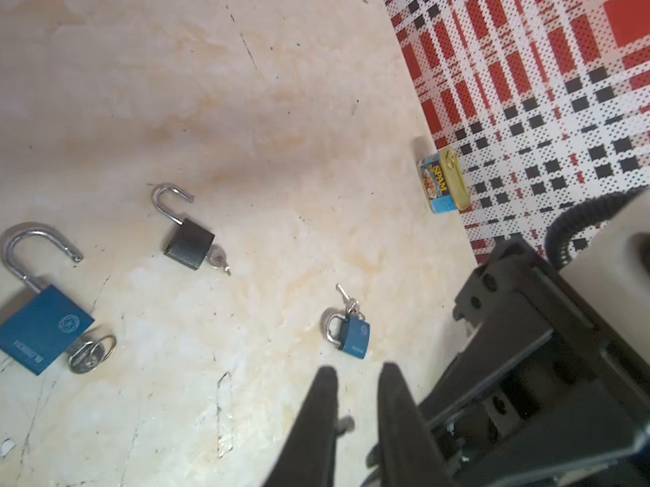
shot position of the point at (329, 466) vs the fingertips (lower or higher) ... lower
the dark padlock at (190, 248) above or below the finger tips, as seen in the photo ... above
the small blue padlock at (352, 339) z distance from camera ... 37.2 centimeters
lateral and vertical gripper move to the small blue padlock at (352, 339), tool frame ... 0.2 centimeters left, then 21.4 centimeters down
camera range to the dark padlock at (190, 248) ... 27.7 centimeters
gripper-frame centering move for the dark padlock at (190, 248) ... 13.5 centimeters left, then 7.4 centimeters down
